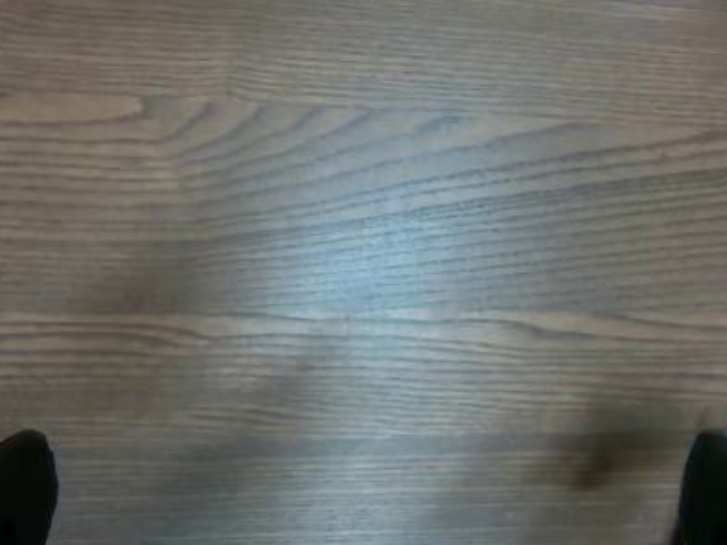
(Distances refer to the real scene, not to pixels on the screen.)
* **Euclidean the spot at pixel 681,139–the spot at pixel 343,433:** 285 millimeters
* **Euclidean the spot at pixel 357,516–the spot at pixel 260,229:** 171 millimeters
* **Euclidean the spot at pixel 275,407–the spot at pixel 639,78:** 308 millimeters
